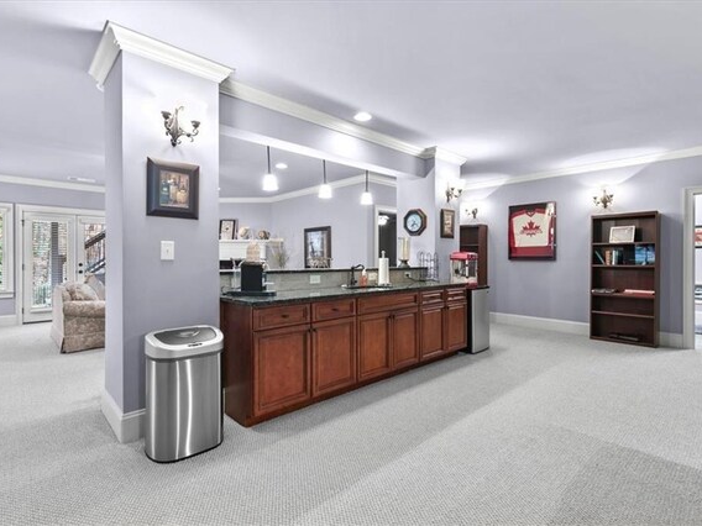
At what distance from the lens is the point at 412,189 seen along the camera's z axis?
17.4ft

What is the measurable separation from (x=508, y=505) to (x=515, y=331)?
459 cm

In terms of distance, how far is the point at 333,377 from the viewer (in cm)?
312

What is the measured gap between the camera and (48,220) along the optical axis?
680 cm

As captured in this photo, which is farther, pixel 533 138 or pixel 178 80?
pixel 533 138

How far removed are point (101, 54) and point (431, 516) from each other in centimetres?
347

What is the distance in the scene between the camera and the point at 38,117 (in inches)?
150

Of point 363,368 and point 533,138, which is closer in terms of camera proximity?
point 363,368

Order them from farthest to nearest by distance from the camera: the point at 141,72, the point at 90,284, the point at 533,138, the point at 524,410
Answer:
1. the point at 90,284
2. the point at 533,138
3. the point at 524,410
4. the point at 141,72

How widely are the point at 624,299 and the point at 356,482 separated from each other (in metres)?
5.34

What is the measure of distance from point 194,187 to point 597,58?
308cm

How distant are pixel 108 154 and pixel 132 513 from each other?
7.67 feet

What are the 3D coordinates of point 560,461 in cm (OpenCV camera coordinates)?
(124, 118, 228)

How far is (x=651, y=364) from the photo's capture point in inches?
170

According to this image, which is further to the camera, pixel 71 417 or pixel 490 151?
pixel 490 151

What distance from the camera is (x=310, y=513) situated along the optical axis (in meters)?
1.78

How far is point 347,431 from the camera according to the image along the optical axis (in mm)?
2616

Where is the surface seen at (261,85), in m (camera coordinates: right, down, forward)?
(-0.76, -1.49, 3.14)

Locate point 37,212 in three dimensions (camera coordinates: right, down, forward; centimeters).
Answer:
(-570, -91, 666)

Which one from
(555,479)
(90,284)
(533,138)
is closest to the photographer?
(555,479)

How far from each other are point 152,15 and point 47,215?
21.0ft

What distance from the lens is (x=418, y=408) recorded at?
9.95ft

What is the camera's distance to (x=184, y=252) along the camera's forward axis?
2659mm
